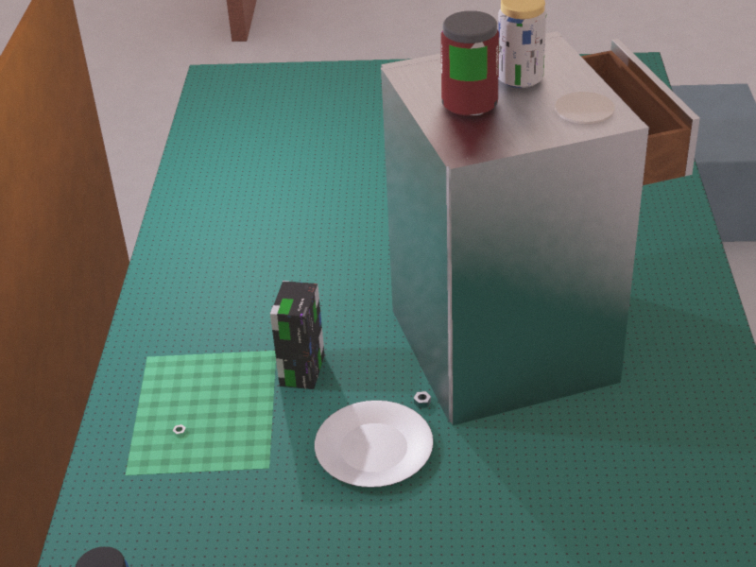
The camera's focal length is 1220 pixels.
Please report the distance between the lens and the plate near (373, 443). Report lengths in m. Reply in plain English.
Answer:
2.03 m or so.
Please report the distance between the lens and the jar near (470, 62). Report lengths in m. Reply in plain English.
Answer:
1.79 m or so.
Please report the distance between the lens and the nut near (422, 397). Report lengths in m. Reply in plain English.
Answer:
2.11 m or so.
